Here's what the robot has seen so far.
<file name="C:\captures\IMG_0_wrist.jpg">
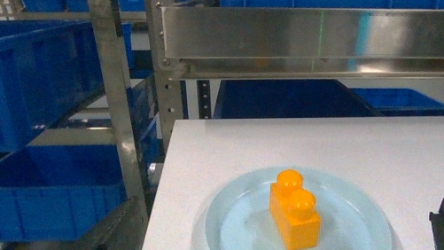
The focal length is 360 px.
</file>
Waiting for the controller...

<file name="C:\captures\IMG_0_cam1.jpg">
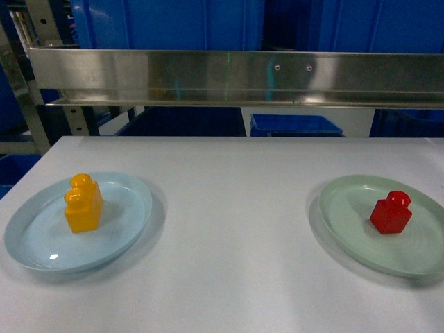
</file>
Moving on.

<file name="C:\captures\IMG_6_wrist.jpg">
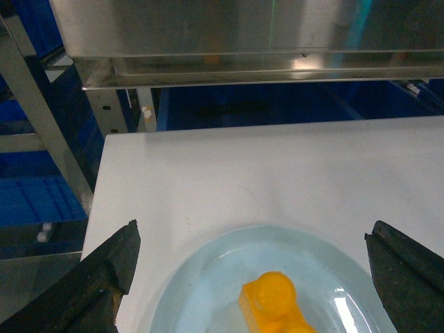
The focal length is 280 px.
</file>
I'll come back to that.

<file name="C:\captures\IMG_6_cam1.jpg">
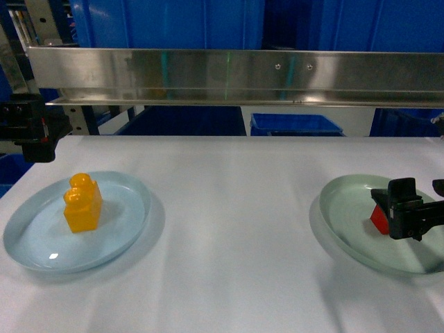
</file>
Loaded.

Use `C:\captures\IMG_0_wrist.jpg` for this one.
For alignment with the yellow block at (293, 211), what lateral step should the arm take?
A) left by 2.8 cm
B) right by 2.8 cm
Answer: B
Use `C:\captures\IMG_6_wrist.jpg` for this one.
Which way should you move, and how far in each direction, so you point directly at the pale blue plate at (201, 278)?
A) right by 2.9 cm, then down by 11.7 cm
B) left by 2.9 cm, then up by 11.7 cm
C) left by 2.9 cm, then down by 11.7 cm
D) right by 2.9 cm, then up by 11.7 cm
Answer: C
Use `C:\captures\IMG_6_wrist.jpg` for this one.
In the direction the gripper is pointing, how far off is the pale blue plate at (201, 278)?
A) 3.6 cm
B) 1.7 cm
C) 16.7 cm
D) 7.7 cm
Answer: D
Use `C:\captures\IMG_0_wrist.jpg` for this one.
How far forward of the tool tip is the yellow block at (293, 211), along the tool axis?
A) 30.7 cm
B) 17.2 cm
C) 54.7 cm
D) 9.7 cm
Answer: B
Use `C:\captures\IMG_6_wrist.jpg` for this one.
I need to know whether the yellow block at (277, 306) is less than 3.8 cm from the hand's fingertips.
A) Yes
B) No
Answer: B
